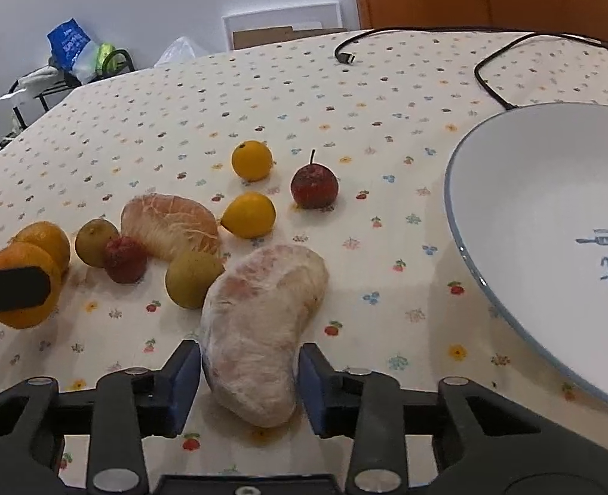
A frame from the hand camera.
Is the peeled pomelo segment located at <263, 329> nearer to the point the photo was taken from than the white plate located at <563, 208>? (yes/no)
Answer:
Yes.
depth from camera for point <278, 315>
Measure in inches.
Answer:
5.6 in.
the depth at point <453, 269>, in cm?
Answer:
19.8 cm.
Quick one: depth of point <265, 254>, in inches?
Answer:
7.0 in.
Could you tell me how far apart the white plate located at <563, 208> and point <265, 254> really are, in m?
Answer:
0.160 m.
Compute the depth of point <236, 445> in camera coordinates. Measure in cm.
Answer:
14.9 cm.
